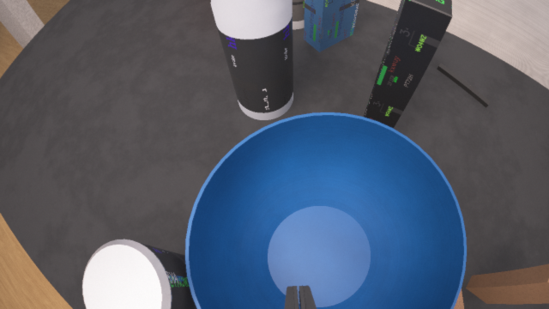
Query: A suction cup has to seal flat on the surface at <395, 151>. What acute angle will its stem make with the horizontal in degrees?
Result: around 4 deg
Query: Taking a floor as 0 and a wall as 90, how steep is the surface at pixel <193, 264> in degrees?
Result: around 88 deg
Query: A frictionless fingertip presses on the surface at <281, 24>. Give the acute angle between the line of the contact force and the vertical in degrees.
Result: around 90 deg
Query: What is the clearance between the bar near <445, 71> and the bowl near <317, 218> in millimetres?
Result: around 212 millimeters
